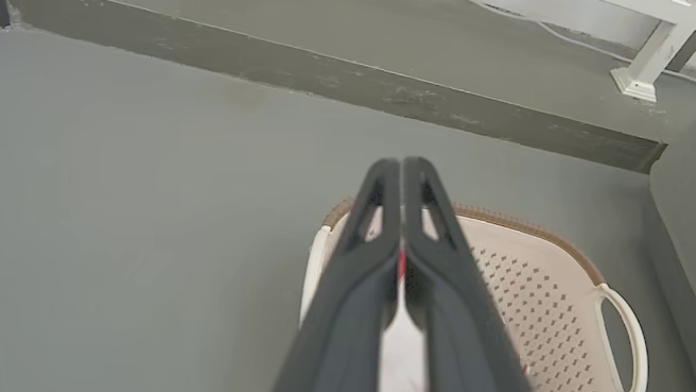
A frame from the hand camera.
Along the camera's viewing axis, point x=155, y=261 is 0.560 meters out.
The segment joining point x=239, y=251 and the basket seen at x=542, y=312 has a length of 0.333 meters.
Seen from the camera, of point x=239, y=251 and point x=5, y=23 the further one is point x=5, y=23.
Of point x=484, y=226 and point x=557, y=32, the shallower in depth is point x=484, y=226.
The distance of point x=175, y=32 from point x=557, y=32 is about 0.724 meters.
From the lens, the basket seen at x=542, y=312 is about 0.545 meters away.
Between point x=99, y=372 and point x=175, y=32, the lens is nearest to point x=99, y=372.
